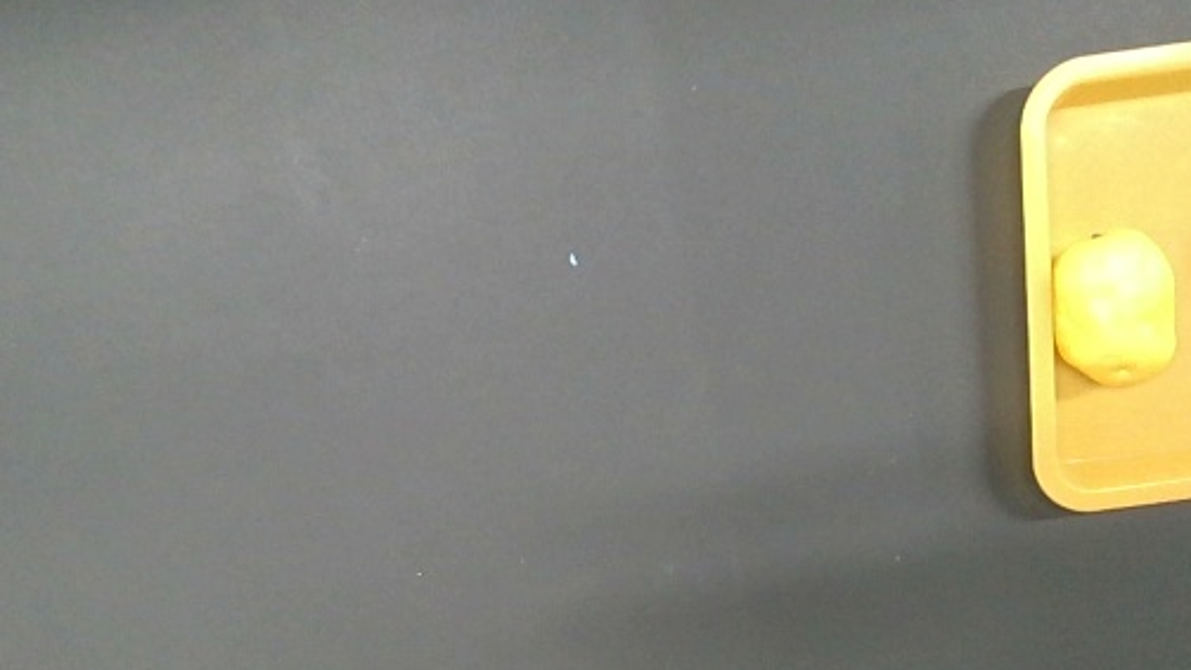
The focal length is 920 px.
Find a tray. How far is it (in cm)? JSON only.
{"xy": [1175, 143], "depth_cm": 53.7}
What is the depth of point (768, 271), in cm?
55.5
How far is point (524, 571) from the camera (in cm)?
58.9
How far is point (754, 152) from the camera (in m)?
0.542
